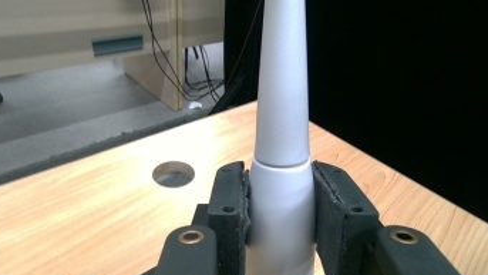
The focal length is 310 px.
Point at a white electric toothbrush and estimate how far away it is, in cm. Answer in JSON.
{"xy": [280, 251], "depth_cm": 9.3}
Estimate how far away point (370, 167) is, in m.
0.424
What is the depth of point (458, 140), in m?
0.741
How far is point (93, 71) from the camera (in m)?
1.889
